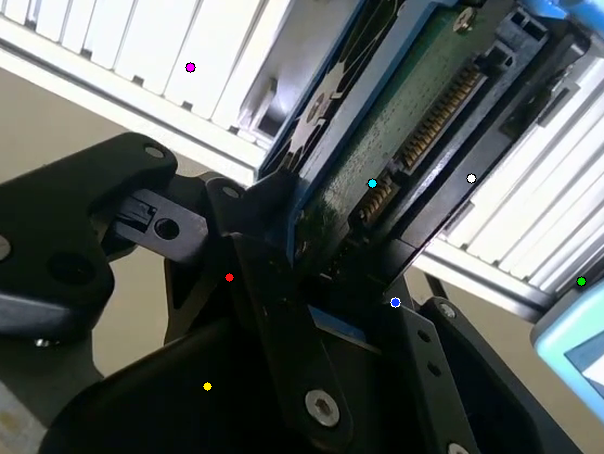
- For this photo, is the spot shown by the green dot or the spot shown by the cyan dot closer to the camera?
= spot shown by the cyan dot
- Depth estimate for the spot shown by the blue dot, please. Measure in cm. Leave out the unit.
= 11.0
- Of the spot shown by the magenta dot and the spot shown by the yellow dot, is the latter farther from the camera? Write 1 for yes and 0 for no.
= 0
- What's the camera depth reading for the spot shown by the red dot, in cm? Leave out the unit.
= 8.9
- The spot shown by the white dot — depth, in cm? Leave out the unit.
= 9.9
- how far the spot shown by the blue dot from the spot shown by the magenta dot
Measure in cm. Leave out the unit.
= 27.6
